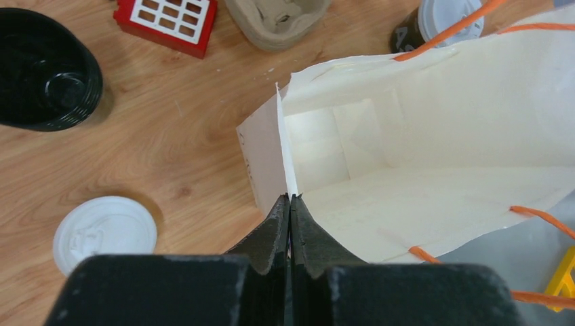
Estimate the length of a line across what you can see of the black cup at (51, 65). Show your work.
Real size ~ 8.6 cm
Edges: (51, 19), (51, 130)
Apparent size = 130 - 19 = 111 px
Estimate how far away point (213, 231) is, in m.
0.38
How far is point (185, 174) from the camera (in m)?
0.37
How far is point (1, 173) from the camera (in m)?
0.31
